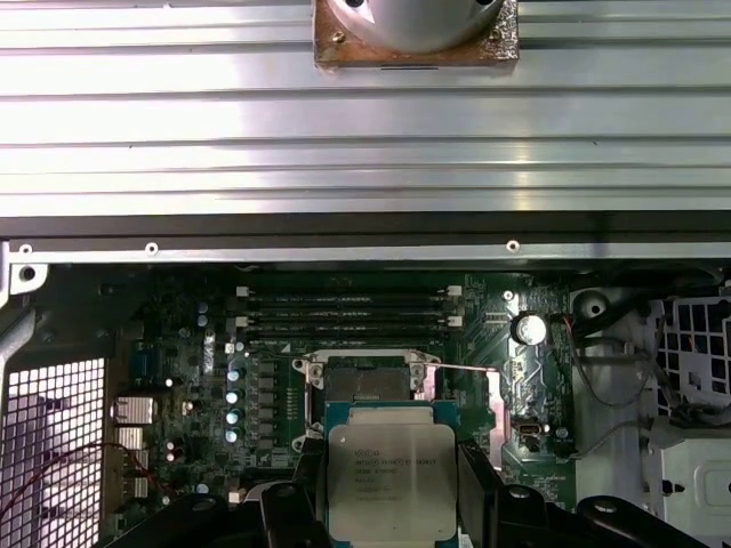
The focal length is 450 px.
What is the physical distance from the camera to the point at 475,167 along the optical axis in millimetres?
347

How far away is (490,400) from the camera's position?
0.312 meters

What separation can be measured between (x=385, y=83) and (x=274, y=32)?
9.8 cm

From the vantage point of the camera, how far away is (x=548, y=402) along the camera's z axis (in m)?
0.311

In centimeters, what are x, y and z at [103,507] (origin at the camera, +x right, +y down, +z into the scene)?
(-16.3, 14.1, 27.7)

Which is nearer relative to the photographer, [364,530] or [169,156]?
[364,530]

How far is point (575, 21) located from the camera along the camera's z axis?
35.2 centimetres

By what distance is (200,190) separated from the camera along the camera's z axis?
349 mm

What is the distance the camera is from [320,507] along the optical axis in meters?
0.129

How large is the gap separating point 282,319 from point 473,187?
174 millimetres

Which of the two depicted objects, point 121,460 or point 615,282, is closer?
point 121,460

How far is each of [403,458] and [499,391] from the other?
18.5cm

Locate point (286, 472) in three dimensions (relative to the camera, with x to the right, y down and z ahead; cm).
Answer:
(-5.5, 13.2, 30.9)

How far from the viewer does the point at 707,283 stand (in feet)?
0.874

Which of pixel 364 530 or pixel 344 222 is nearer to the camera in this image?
pixel 364 530

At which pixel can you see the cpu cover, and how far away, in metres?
(499,400), 0.312 metres

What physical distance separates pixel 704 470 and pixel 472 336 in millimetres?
144

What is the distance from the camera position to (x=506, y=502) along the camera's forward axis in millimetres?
102
